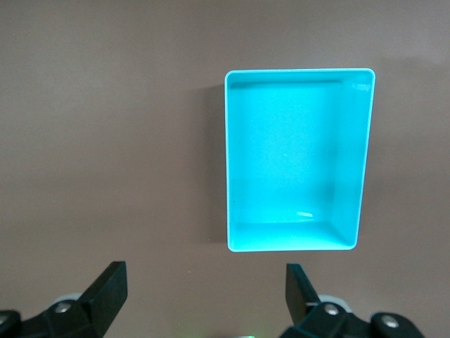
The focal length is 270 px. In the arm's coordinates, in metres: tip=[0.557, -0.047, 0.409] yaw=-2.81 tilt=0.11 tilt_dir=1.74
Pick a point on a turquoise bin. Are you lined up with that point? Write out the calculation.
Turquoise bin: at (235, 158)
Going straight down, the gripper lands at: (222, 155)
Offset right in the image ≈ 0.027 m
Offset up in the image ≈ -0.007 m
Image right, in the arm's axes = (cos(yaw), sin(yaw)) = (cos(-2.81), sin(-2.81)) = (-0.946, -0.326)
Image up, in the arm's axes = (-sin(yaw), cos(yaw)) = (0.326, -0.946)
Move = offset right · image right + offset up · image up = 0.027 · (-0.946, -0.326) + (-0.007) · (0.326, -0.946) = (-0.028, -0.002) m
Goal = tip + move = (0.557, -0.047) + (-0.028, -0.002) = (0.529, -0.049) m
Distance to move = √((-0.028)² + (-0.002)²) = 0.028 m
Lined up (within 0.02 m)? 0.028 ≥ 0.02, so no
